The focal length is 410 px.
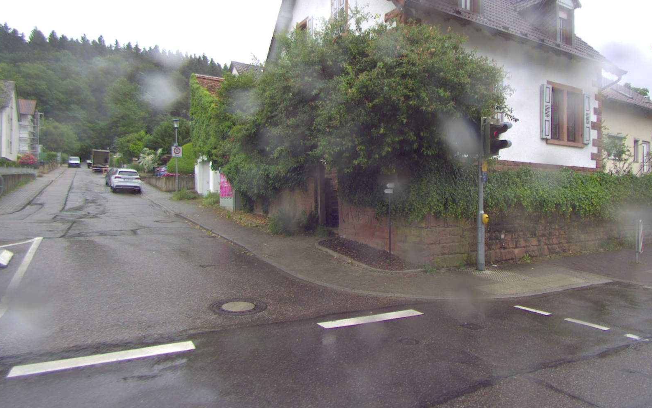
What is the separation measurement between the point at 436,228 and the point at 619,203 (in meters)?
7.61

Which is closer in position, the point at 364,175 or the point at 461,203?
the point at 461,203

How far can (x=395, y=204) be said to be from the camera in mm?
8680

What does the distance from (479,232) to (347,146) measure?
3.31m

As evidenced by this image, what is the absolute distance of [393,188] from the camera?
28.2 ft

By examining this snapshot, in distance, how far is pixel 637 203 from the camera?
1282 cm

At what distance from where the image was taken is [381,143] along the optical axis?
752cm

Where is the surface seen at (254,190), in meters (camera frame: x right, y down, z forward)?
(-2.52, -0.48, 14.23)

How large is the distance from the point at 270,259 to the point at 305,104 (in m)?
3.21

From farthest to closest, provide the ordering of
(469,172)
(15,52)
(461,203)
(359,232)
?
(359,232)
(469,172)
(461,203)
(15,52)

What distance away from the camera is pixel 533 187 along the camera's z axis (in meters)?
10.3

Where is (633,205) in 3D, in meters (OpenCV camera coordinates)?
(9.74, 0.03, 12.79)

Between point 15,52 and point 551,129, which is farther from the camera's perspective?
point 551,129

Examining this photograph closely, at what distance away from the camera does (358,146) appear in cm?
756

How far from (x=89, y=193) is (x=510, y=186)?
880cm

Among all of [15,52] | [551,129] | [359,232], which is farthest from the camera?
[551,129]

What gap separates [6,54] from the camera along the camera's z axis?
4913 mm

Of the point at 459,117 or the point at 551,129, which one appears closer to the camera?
the point at 459,117

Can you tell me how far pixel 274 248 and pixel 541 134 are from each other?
33.3ft

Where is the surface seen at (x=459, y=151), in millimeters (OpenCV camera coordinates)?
(2886, -1102, 8737)

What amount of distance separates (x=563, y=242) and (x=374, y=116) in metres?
6.86

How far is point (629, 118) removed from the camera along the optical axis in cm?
2347

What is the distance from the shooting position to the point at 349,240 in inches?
391
